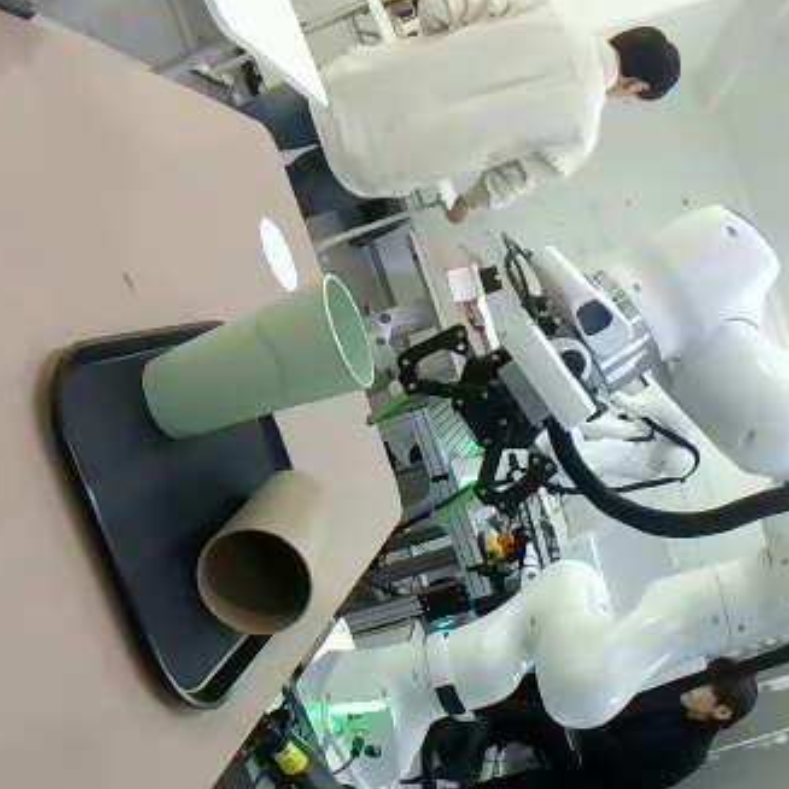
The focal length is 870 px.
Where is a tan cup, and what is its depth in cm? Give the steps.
Pixel: (256, 568)
Endpoints: (216, 617), (322, 511)
Span in the image = sqrt((322 - 216)^2 + (617 - 511)^2) = 150 px
Physical span ≈ 11.8 cm
Depth = focal length * physical span / span in the image = 870 * 11.8 / 150 = 68.4 cm
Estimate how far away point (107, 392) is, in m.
0.58
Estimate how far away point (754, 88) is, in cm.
384.5
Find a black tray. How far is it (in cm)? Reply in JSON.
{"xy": [155, 495], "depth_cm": 61.0}
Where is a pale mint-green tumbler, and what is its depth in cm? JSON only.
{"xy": [300, 351], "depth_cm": 58.3}
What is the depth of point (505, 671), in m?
1.09
